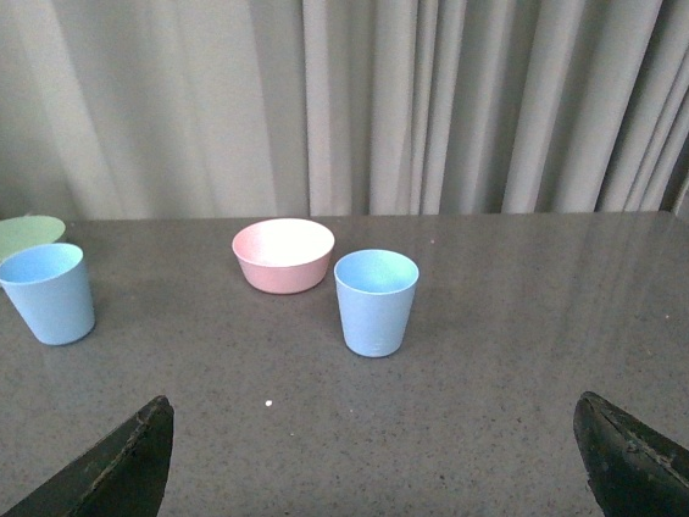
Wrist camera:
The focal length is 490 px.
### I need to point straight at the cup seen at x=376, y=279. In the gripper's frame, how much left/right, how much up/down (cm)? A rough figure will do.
You'd move 3 cm right and 16 cm down.

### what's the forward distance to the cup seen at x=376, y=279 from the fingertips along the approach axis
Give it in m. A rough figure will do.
About 0.35 m.

